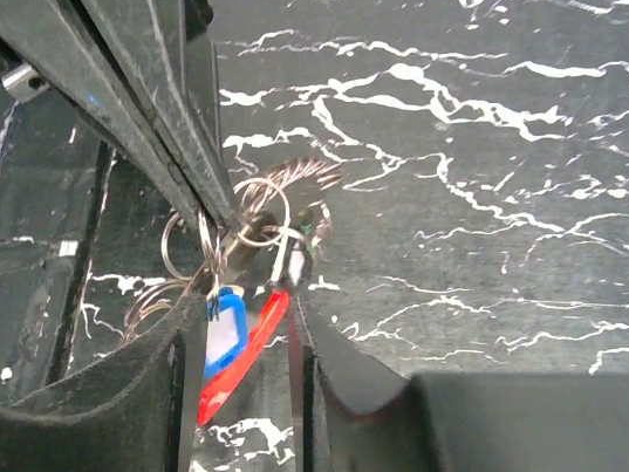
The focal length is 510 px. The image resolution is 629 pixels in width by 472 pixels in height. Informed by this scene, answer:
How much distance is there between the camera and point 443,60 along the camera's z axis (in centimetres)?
34.9

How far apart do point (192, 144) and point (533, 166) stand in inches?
9.79

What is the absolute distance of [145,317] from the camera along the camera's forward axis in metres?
0.266

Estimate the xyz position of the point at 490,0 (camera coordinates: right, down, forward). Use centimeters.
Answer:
(12.4, -16.8, 37.4)

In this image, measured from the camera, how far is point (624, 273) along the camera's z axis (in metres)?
0.292

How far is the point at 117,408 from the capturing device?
2.47 inches

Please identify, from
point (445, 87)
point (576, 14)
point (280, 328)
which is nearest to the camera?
point (280, 328)

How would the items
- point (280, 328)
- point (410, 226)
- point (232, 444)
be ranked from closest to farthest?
point (232, 444), point (280, 328), point (410, 226)

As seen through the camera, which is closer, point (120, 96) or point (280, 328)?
point (120, 96)

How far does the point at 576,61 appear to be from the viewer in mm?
354

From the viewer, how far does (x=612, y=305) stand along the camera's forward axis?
284 millimetres

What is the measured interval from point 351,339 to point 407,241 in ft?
0.213

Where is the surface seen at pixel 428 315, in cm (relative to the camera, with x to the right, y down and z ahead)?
(6.0, 4.3, 27.6)

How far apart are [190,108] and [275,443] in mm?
175

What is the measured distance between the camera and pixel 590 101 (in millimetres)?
341

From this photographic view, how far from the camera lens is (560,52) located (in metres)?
0.358

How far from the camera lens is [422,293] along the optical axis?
0.280 metres

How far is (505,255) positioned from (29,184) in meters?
0.283

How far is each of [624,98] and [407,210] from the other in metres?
0.168

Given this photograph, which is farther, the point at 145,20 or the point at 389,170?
the point at 389,170

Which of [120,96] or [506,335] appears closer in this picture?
[120,96]

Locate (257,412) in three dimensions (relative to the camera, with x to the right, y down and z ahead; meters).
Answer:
(-0.029, 0.088, 0.249)

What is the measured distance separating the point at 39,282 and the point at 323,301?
0.159 meters
